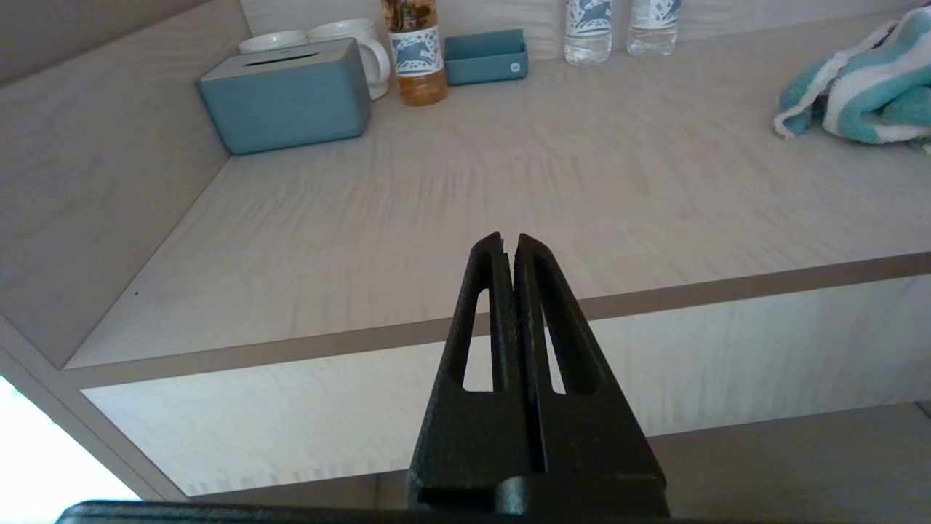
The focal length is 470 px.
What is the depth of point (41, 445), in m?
0.308
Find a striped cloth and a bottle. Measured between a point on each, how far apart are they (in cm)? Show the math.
Striped cloth: at (861, 89), depth ≈ 37.9 cm
Bottle: at (418, 70), depth ≈ 56.7 cm
Offset in the image plane ≈ 39.1 cm
Depth offset = 56.7 - 37.9 = 18.8 cm
Distance = sqrt(offset in the image plane^2 + depth offset^2) = sqrt(39.1^2 + 18.8^2) = 43.4 cm
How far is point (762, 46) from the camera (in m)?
0.629
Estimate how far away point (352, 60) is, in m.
0.519
